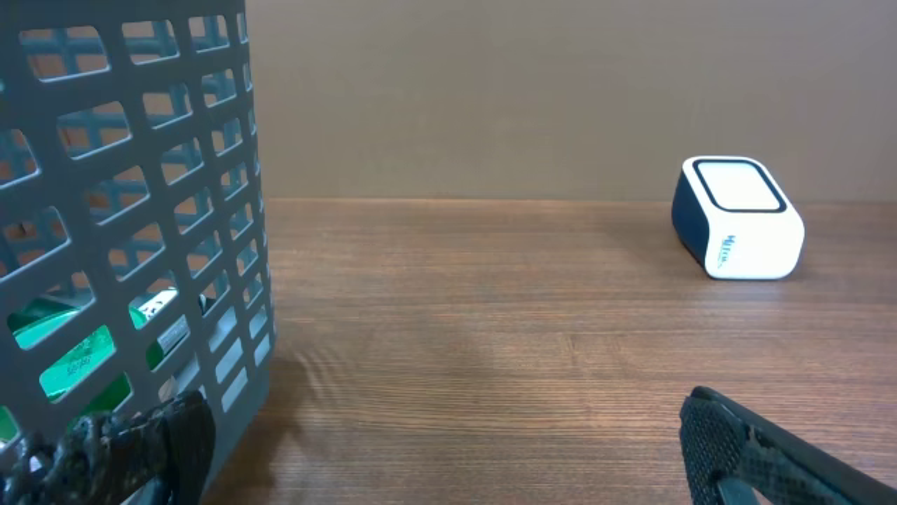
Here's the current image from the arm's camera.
Operator: How far laterally do the gripper fingers have to travel to be aligned with the scanner?
Robot: right: 0.273 meters
Operator: Along the gripper's forward direction, how far do the fingertips have left to the scanner?
Robot: around 0.327 meters
